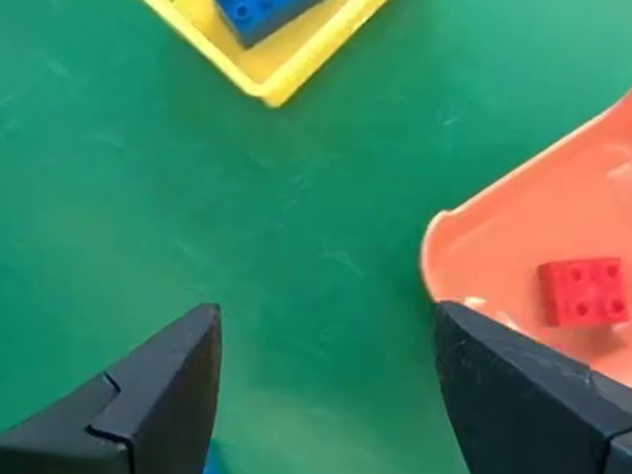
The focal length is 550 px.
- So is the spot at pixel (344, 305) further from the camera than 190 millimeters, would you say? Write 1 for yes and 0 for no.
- 1
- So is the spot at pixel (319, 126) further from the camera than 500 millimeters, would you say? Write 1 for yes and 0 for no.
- 0
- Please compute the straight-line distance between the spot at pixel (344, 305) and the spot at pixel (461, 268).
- Roughly 63 millimeters.
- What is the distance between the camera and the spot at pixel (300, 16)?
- The spot at pixel (300, 16) sits about 318 millimeters away.
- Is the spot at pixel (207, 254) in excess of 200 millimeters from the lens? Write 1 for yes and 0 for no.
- 1
